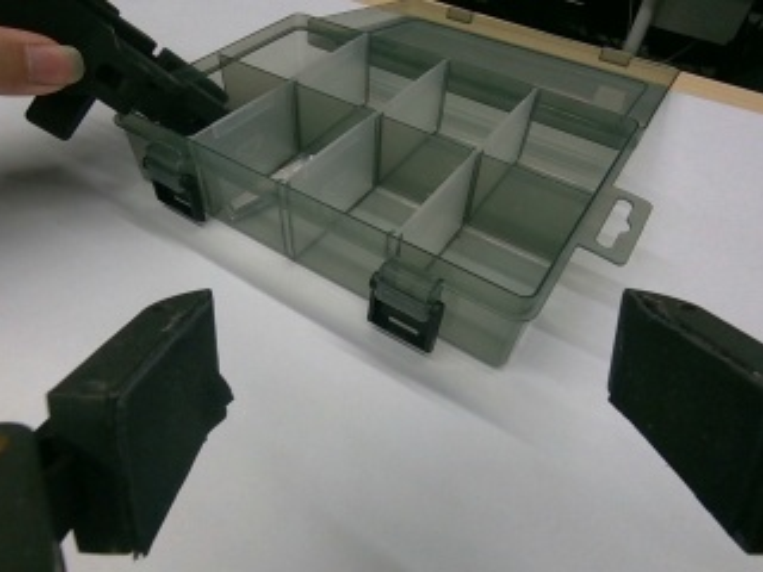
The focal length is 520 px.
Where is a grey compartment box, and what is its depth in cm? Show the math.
Location: (416, 148)
Endpoints: (224, 119), (638, 235)
Size in pixels = √((638 - 224)² + (235 - 119)²) = 430 px
True size ≈ 17.2 cm
Depth = focal length × true size / size in pixels = 520 × 17.2 / 430 = 20.8 cm
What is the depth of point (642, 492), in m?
0.160
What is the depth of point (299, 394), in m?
0.179
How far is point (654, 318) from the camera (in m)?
0.083
